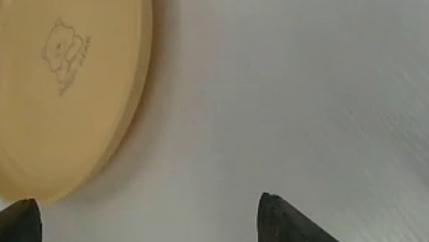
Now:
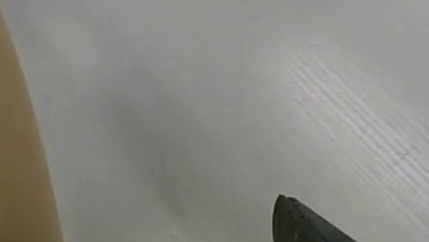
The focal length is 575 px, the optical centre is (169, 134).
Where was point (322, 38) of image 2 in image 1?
out of view
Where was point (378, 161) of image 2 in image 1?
out of view
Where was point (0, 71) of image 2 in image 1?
moved
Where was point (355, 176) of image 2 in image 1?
out of view
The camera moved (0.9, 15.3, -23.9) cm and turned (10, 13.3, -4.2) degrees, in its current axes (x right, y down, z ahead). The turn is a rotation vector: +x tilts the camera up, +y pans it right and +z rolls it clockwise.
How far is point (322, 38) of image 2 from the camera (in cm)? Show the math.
In image 1: out of view, so can't triangulate
Depth ≈ 40.5 cm
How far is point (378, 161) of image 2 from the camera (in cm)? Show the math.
In image 1: out of view, so can't triangulate
Depth ≈ 36.4 cm
